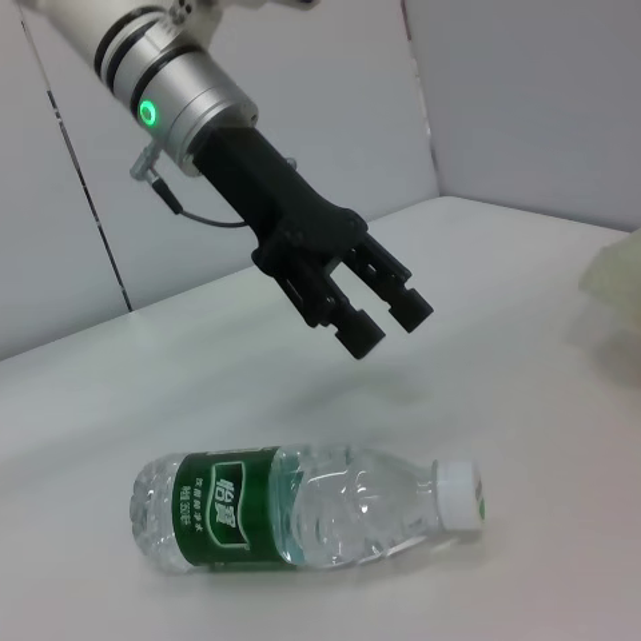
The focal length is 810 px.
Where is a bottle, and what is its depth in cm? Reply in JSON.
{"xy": [303, 506], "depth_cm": 38.8}
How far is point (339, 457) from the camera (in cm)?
40.3
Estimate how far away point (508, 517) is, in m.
0.41
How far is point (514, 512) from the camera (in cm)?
41.1
